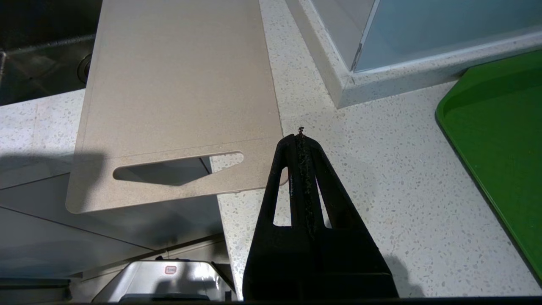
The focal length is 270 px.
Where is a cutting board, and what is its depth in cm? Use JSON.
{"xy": [179, 104], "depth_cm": 35.1}
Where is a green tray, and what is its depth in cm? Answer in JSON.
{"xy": [490, 107], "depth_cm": 34.4}
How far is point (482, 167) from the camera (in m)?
0.308
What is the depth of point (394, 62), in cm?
31.6
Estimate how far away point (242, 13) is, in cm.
41.8
